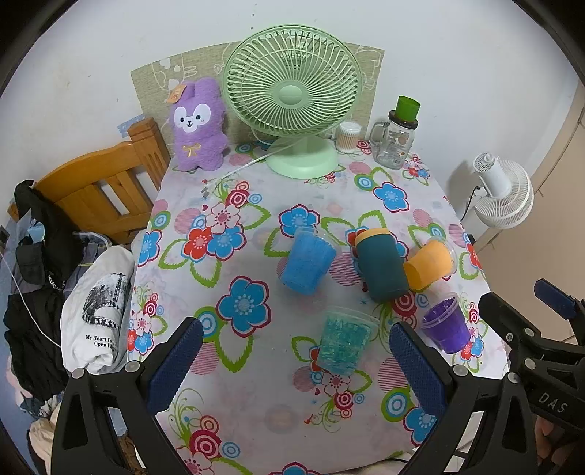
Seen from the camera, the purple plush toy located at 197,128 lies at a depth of 15.6in.
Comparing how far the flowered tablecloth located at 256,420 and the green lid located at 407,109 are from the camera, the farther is the green lid.
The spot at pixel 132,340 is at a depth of 11.4in.
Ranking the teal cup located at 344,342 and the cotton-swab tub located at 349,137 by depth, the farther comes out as the cotton-swab tub.
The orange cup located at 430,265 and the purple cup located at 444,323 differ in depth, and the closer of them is the purple cup.
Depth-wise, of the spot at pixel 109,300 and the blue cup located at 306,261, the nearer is the blue cup located at 306,261.
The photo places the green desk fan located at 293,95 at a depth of 10.5in.
